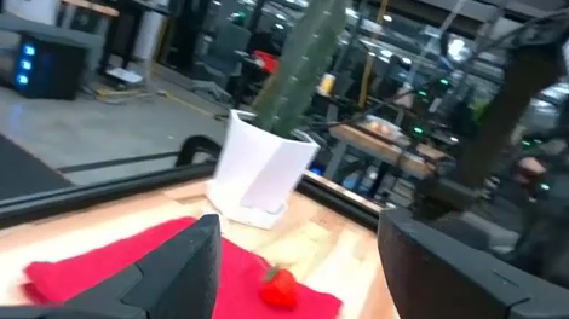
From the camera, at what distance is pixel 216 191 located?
0.59m

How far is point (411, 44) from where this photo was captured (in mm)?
4577

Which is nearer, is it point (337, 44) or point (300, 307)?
point (300, 307)

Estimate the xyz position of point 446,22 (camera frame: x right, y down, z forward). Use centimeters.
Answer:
(180.9, -154.4, 449.8)

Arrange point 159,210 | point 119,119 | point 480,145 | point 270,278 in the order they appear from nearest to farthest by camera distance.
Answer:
point 270,278, point 159,210, point 480,145, point 119,119

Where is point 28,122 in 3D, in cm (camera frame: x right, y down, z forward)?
(-171.1, -24.7, 250.8)

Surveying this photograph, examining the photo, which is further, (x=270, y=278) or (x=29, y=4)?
(x=29, y=4)

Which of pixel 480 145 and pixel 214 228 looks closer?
pixel 214 228

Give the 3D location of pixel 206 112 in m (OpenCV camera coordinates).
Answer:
(-0.929, -0.552, 4.609)

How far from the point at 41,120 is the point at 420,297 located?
310.0cm

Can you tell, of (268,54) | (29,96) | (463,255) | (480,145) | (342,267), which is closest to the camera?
(463,255)

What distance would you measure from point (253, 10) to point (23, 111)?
3.17 metres

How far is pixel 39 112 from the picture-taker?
273.2cm

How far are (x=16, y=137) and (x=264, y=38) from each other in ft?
11.13

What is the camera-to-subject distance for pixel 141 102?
4022 mm

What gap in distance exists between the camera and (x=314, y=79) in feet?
1.89

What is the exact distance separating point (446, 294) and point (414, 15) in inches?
198.49

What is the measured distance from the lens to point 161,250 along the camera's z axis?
7.9 centimetres

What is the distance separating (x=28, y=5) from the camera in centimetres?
302.5

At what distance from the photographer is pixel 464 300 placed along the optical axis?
7.0cm

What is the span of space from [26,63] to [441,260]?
137.13 inches

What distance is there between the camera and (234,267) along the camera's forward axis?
450mm

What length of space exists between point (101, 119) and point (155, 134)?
1.471ft
